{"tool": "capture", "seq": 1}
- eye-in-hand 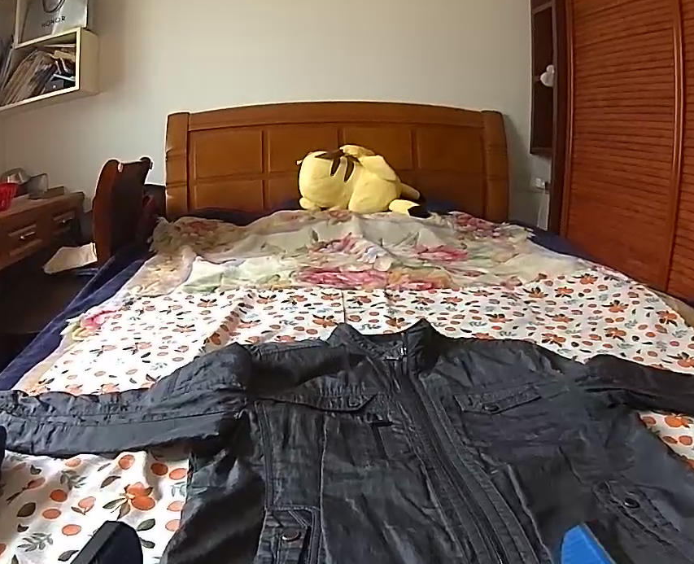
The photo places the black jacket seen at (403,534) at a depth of 0.34 m.
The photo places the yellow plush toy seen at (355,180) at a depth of 1.83 m.
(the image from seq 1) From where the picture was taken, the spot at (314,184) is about 1.82 m away.
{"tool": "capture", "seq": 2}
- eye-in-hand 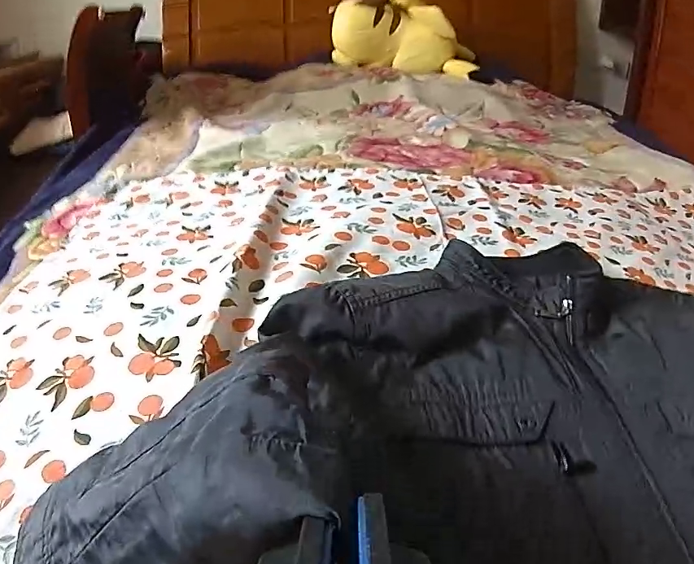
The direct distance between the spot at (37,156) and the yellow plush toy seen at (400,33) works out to 1.06 m.
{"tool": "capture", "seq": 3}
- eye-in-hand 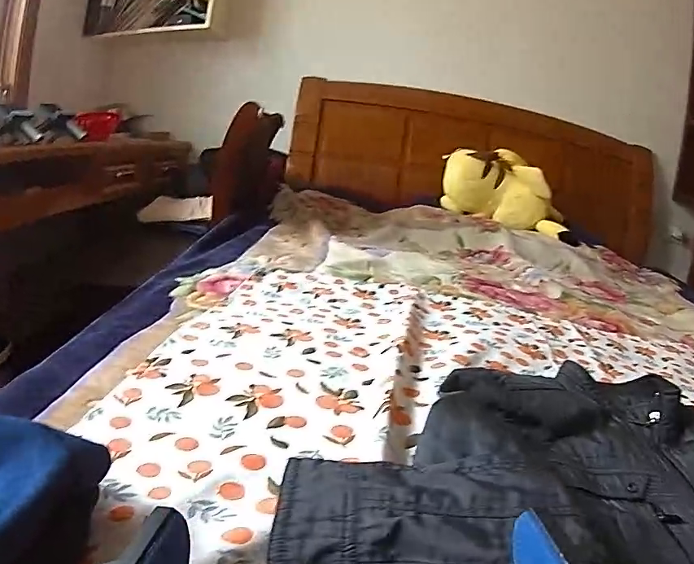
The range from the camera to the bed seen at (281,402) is 0.44 m.
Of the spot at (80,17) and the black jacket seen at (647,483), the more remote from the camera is the spot at (80,17).
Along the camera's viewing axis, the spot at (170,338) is 0.53 m out.
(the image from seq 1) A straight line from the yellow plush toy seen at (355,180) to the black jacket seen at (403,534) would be 1.60 m long.
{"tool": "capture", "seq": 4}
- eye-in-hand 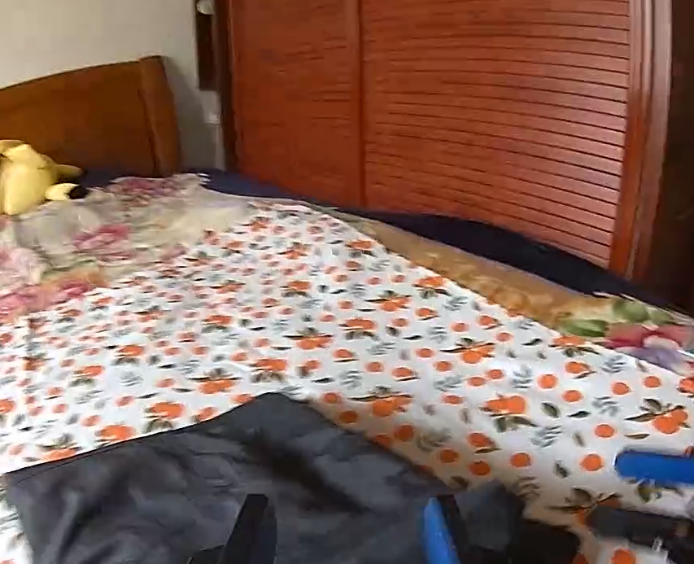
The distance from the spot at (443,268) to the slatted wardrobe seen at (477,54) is 0.44 m.
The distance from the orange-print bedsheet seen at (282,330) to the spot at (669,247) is 0.70 m.
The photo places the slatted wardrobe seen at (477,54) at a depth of 0.85 m.
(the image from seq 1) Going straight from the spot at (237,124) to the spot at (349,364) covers 1.57 m.
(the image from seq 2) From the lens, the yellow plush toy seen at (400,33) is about 1.37 m away.
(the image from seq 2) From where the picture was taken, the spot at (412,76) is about 1.36 m away.
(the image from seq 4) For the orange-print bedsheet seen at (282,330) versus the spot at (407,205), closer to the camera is the orange-print bedsheet seen at (282,330).
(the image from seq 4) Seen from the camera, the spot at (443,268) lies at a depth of 0.75 m.
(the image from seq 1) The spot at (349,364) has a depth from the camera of 0.69 m.
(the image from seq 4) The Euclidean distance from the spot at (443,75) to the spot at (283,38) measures 0.62 m.
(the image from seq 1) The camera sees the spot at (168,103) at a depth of 1.99 m.
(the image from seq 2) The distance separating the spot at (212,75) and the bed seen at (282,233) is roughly 1.02 m.
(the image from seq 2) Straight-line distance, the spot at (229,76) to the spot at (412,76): 0.52 m.
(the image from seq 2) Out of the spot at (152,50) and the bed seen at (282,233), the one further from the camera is the spot at (152,50).
